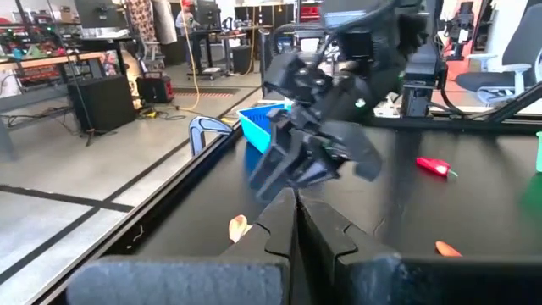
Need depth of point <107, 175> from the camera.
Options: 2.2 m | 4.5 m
2.2 m
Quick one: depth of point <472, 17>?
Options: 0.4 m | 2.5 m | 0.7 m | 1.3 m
1.3 m
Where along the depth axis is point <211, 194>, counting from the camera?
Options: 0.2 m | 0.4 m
0.4 m
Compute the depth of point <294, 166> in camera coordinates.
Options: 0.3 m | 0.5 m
0.3 m
